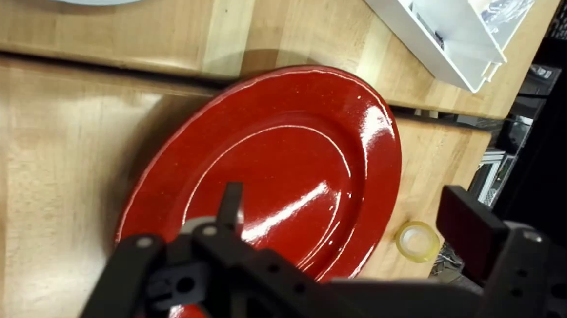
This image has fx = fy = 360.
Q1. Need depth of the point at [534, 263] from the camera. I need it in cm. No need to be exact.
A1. The camera is 10 cm from the point at [534, 263].

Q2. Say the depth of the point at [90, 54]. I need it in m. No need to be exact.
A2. Roughly 0.19 m.

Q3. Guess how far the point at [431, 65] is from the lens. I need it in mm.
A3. That's 319 mm.

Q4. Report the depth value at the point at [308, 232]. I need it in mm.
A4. 340 mm, roughly.

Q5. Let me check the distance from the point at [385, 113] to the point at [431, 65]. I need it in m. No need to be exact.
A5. Close to 0.07 m.

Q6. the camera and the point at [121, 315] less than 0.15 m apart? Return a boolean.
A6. true

